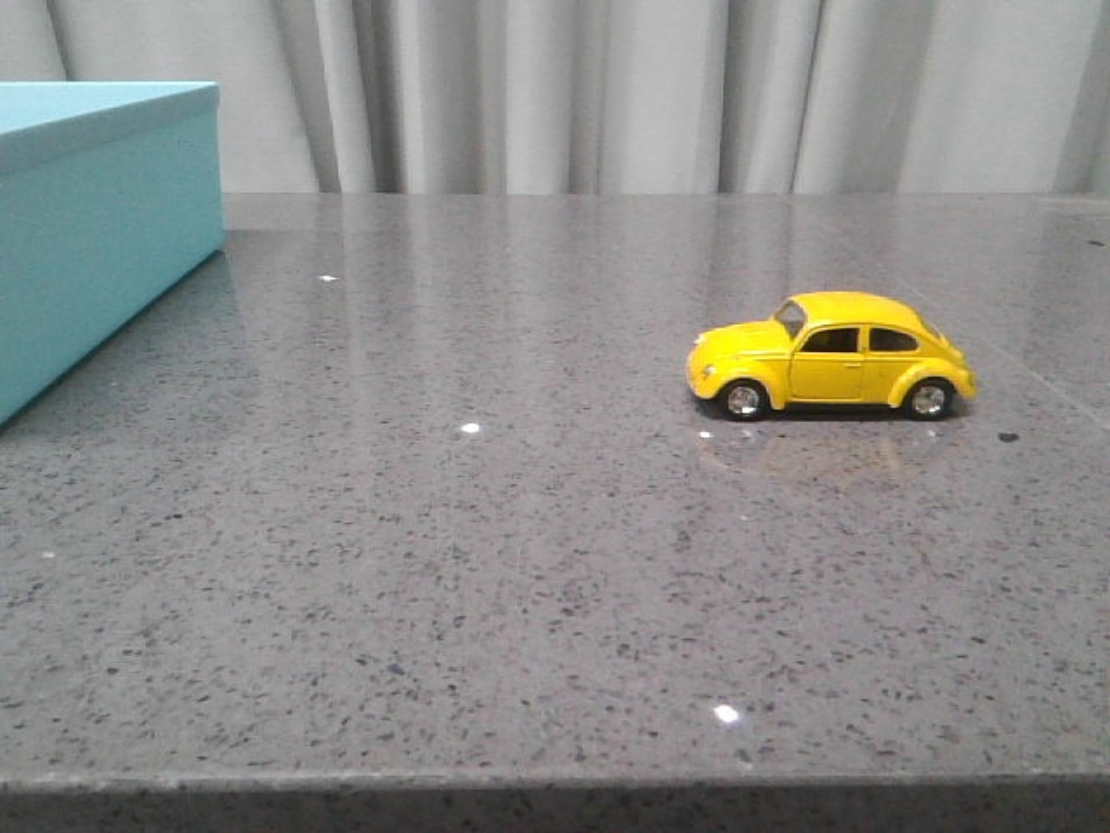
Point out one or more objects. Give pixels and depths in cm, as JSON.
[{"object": "yellow toy beetle car", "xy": [817, 347], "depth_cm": 31.2}, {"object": "grey curtain", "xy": [318, 98], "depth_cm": 79.1}]
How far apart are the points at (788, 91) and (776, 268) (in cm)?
15.0
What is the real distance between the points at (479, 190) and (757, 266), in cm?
28.3
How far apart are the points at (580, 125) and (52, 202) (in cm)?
54.5
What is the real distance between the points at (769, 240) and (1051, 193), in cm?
25.2
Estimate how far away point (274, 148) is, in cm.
73.4
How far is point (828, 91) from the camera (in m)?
0.724
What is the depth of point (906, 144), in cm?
80.0
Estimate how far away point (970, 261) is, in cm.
80.2
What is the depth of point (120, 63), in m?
0.734
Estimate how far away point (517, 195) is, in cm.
75.8
